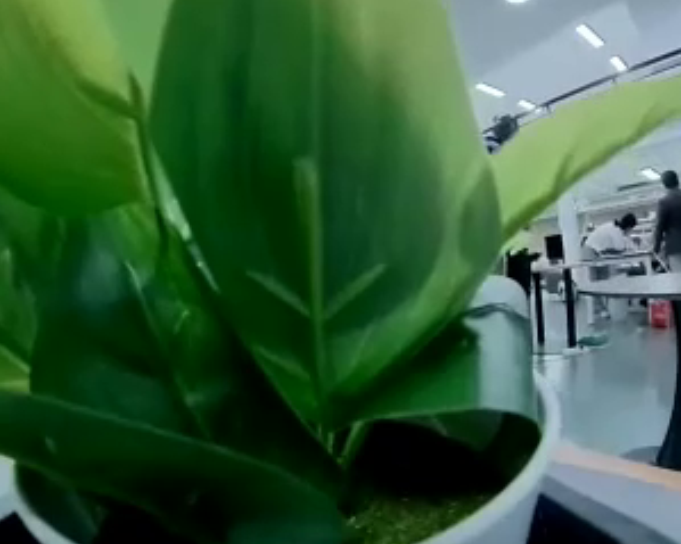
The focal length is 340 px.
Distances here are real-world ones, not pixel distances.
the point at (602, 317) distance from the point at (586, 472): 4.17 m.
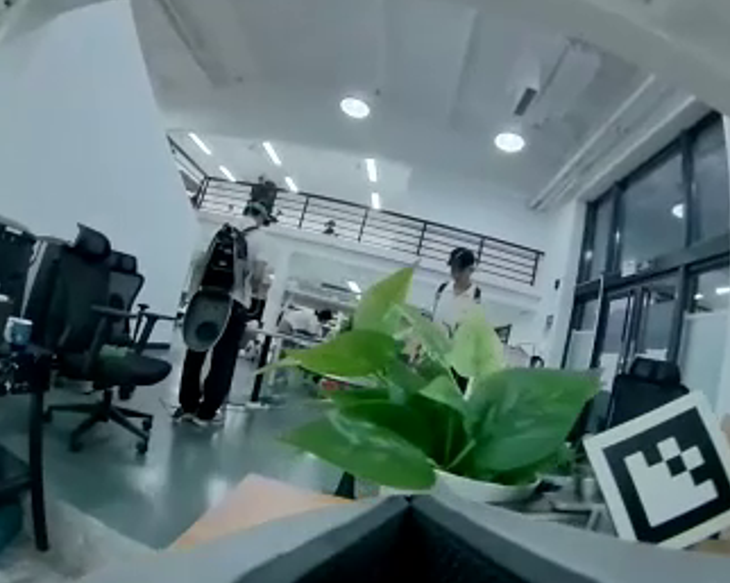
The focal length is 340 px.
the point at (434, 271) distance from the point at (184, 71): 6.34 m.
